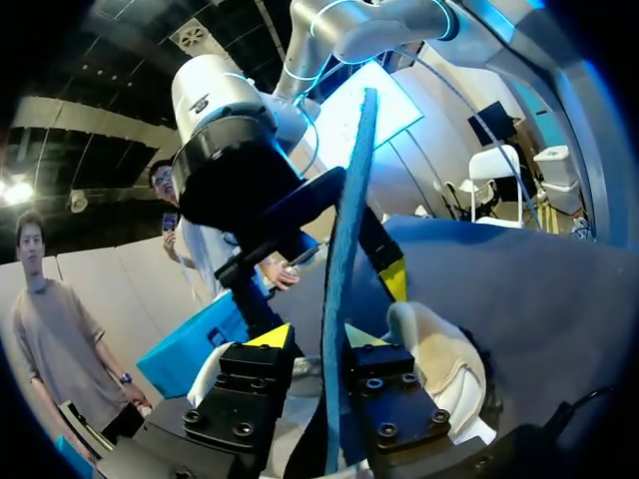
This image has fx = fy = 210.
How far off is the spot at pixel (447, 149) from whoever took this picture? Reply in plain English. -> Maybe 1.77 meters.
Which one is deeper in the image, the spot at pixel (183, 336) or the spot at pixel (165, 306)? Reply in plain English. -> The farther one is the spot at pixel (165, 306).
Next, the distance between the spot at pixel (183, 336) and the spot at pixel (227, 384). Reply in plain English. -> Roughly 0.41 meters.
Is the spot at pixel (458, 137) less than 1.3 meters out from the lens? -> No
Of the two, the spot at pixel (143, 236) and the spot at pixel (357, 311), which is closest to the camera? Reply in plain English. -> The spot at pixel (357, 311) sits closer.
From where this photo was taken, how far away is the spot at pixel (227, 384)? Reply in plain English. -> The camera is 0.06 meters from the spot at pixel (227, 384).
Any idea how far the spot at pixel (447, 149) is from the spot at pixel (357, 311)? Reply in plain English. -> It's about 2.24 meters.
